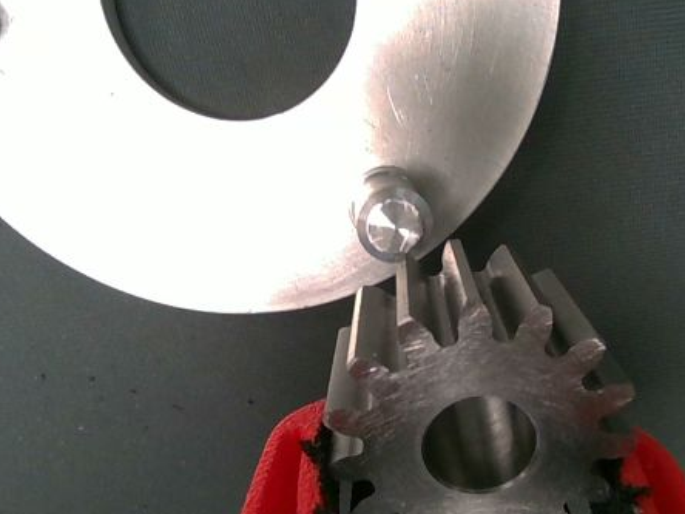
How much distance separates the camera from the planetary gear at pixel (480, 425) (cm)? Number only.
8.2

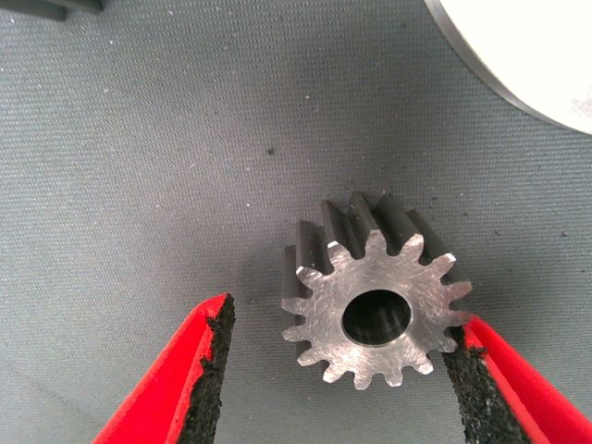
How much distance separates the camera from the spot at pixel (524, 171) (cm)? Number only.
9.0

